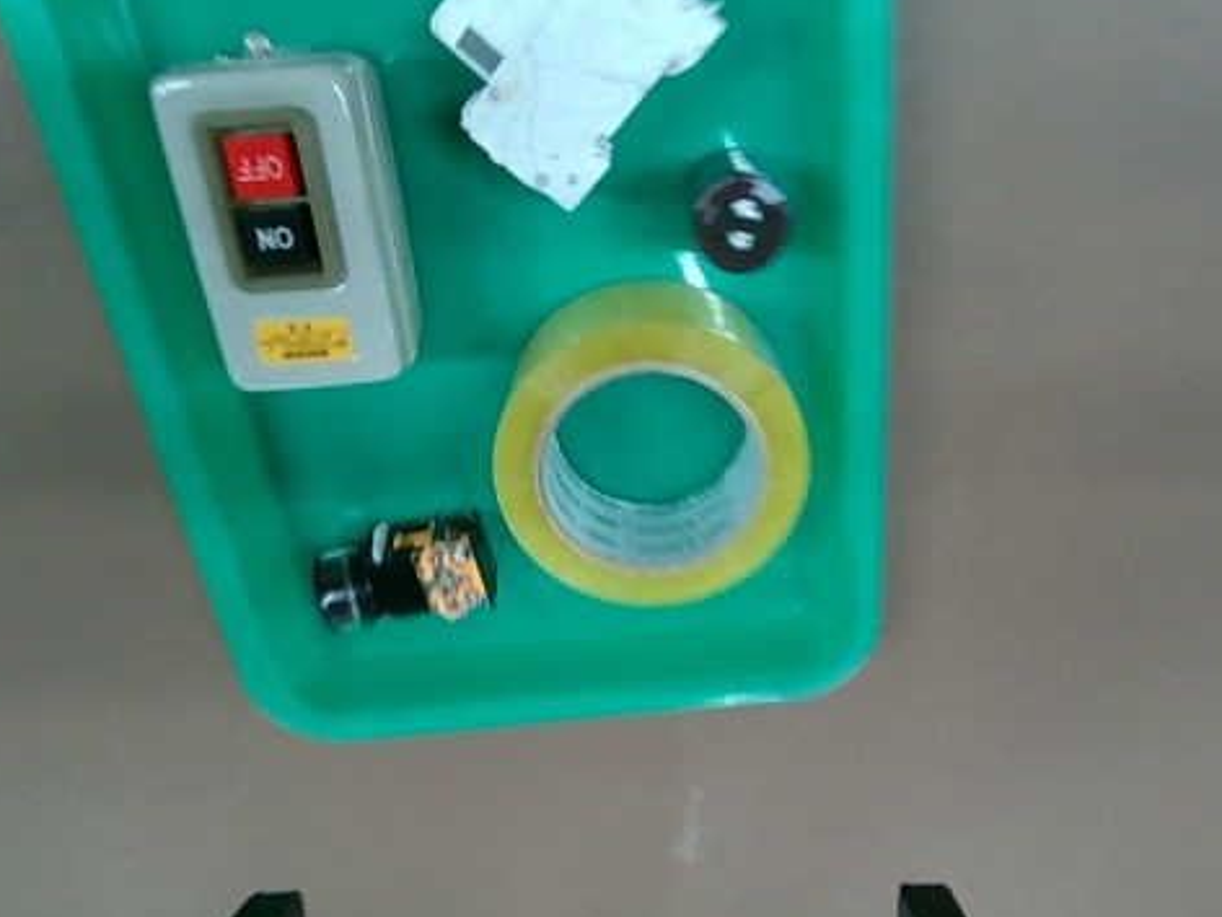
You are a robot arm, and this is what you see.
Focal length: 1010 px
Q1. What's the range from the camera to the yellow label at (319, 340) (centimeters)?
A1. The camera is 32 centimeters from the yellow label at (319, 340).

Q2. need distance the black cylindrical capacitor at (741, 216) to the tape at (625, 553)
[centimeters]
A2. About 13 centimeters apart.

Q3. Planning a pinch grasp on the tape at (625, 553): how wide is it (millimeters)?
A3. roughly 109 millimeters

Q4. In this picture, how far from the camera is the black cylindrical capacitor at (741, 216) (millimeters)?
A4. It's about 308 millimeters away.

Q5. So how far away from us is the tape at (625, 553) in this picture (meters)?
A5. 0.38 meters.

